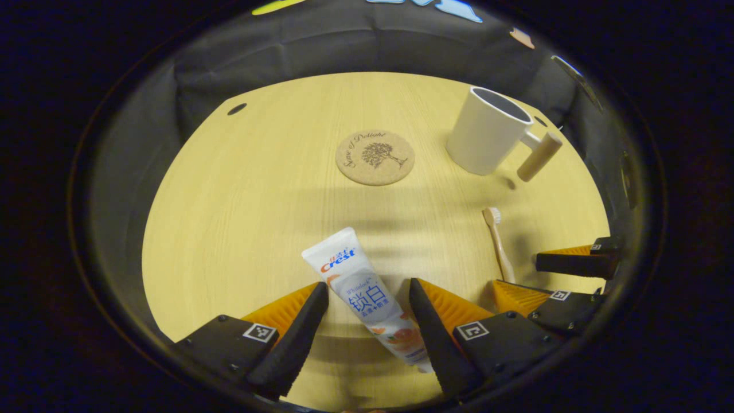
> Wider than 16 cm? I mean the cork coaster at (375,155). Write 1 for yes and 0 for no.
0
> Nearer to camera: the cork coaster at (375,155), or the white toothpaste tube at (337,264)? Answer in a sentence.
Checking the cork coaster at (375,155) against the white toothpaste tube at (337,264), the one with less depth is the white toothpaste tube.
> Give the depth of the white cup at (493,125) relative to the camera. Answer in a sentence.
In camera coordinates, the white cup at (493,125) has a depth of 4.8 in.
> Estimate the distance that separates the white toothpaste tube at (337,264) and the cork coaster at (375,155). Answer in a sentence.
The distance from the white toothpaste tube at (337,264) to the cork coaster at (375,155) is 5.5 in.
